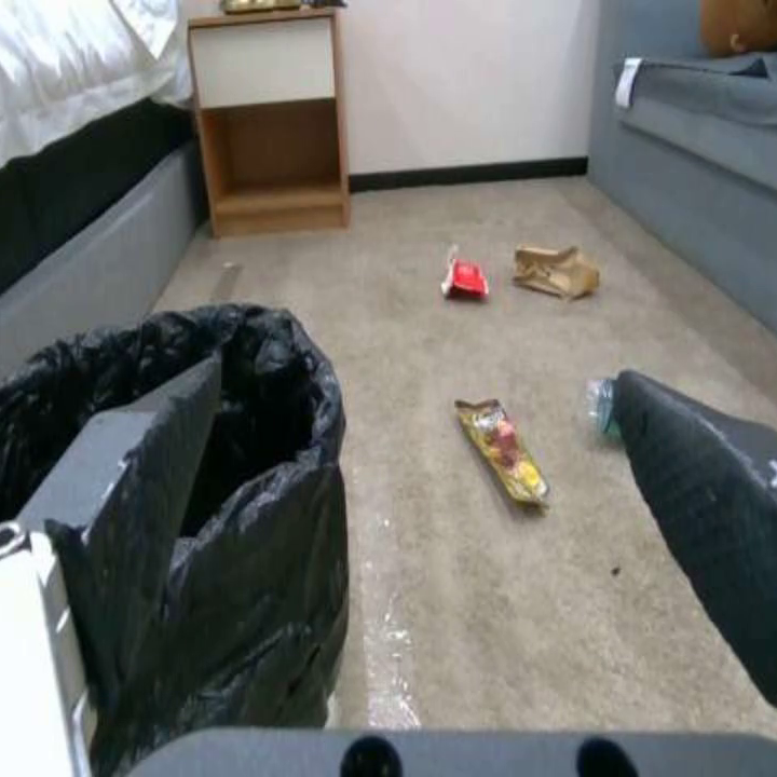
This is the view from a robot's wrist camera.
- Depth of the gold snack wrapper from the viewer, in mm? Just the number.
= 736
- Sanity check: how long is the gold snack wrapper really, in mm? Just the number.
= 184
